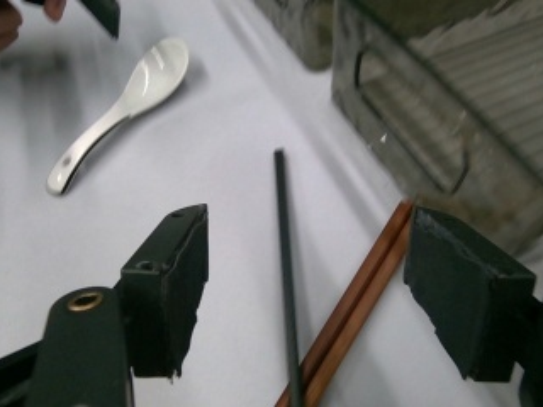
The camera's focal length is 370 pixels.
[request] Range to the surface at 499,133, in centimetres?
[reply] It's roughly 12.3 cm from the lens.
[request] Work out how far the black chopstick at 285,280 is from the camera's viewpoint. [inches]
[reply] It's 6.9 in away.
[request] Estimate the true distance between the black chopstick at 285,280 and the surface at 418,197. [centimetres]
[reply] Roughly 7.9 cm in a straight line.
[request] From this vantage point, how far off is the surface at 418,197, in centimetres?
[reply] Somewhere near 18.6 cm.
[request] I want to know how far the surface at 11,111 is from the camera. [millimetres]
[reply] Depth: 280 mm.
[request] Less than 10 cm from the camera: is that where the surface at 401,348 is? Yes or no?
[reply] No
